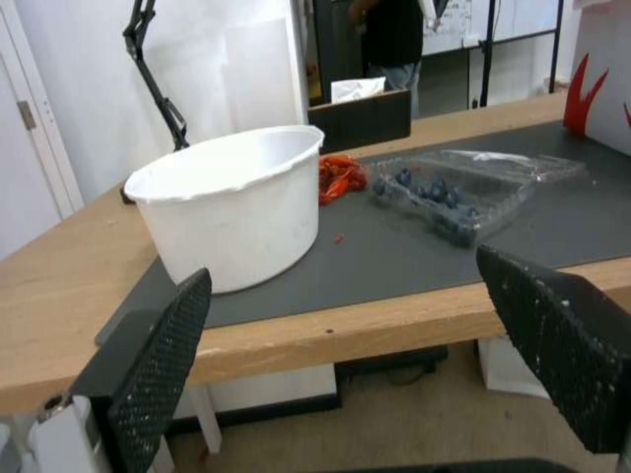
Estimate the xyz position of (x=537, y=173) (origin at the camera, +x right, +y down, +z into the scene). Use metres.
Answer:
(0.308, -0.065, 0.422)

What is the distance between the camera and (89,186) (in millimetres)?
926

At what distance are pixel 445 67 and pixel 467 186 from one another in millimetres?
2291

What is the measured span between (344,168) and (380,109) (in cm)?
25.9

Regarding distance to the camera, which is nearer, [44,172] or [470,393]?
[44,172]

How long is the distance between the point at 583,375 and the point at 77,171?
3.706 feet

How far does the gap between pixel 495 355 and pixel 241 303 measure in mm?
1055

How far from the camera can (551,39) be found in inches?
91.60

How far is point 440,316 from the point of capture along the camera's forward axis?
258mm

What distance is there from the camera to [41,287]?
42.3 cm

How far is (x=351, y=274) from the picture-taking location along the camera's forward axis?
0.324m

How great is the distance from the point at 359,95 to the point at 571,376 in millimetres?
726

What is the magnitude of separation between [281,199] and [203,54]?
0.653m

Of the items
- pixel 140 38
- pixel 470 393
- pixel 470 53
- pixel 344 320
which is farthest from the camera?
pixel 470 53

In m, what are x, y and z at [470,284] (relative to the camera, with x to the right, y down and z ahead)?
(0.143, 0.031, 0.283)

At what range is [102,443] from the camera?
62 mm

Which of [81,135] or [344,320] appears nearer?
[344,320]

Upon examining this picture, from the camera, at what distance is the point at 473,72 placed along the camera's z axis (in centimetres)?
239.8

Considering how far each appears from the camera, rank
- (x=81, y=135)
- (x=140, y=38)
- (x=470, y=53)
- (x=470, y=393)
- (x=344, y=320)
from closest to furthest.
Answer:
(x=344, y=320) → (x=140, y=38) → (x=81, y=135) → (x=470, y=393) → (x=470, y=53)

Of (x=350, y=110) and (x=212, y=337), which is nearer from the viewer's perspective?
(x=212, y=337)

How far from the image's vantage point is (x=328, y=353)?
267mm

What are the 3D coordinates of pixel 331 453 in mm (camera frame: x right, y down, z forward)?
(68, 536, 1042)

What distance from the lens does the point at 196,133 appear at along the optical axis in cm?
88.1
